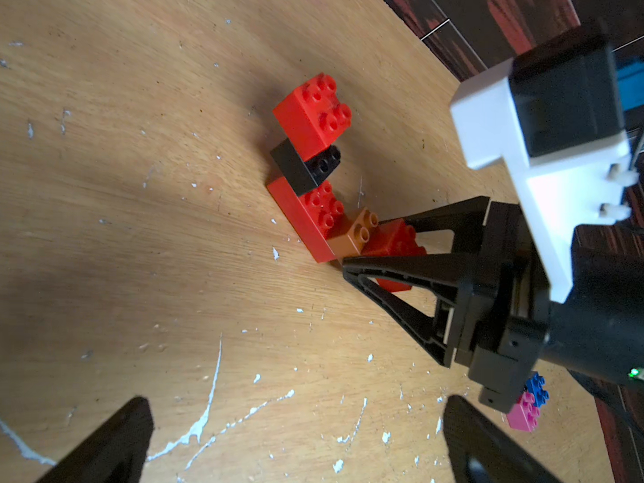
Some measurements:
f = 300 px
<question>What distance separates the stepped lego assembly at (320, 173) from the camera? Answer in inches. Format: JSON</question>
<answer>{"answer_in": 7}</answer>
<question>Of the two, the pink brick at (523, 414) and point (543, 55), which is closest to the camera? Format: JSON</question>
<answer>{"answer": "point (543, 55)"}</answer>
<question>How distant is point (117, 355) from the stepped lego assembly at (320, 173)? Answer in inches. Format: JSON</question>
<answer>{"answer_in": 5}</answer>
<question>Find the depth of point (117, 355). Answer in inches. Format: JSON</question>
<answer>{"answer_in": 5}</answer>
